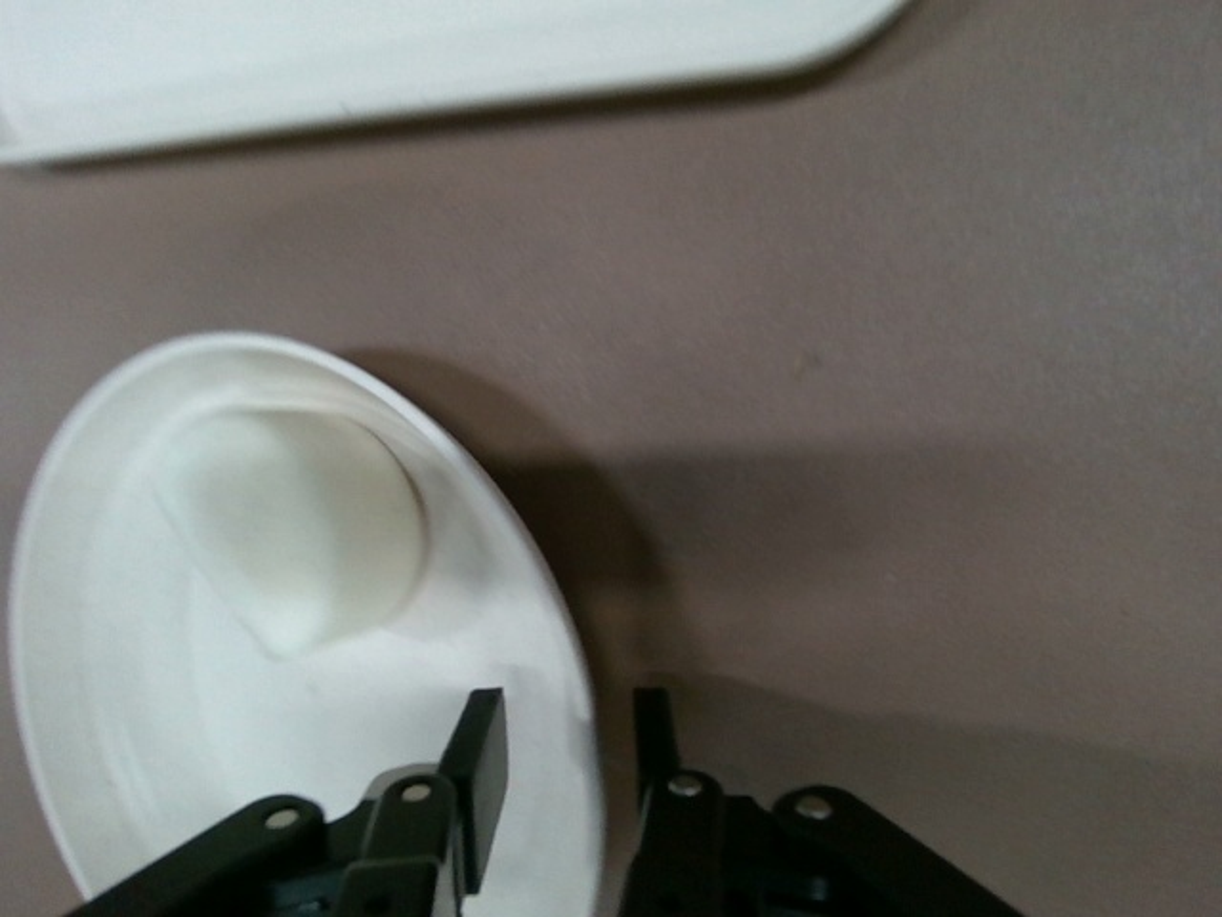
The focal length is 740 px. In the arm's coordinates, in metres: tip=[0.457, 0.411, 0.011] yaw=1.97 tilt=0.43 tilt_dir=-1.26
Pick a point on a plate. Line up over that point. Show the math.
Plate: at (163, 717)
Going straight down, the gripper lands at: (567, 730)
Error right in the picture ~ -0.146 m
Error up in the picture ~ -0.024 m
Picture right, in the arm's axes = (cos(yaw), sin(yaw)) = (cos(1.97), sin(1.97)) = (-0.389, 0.921)
Picture up, in the arm's axes = (-sin(yaw), cos(yaw)) = (-0.921, -0.389)
Move = error right * picture right + error up * picture up = -0.146 * (-0.389, 0.921) + (-0.024) * (-0.921, -0.389) = (0.079, -0.125) m
New position = tip + move = (0.457, 0.411) + (0.079, -0.125) = (0.536, 0.286) m
Length of the move = sqrt(0.079**2 + (-0.125)**2) = 0.148 m
Lined up to begin with (within 0.02 m)? 0.148 >= 0.02, so no
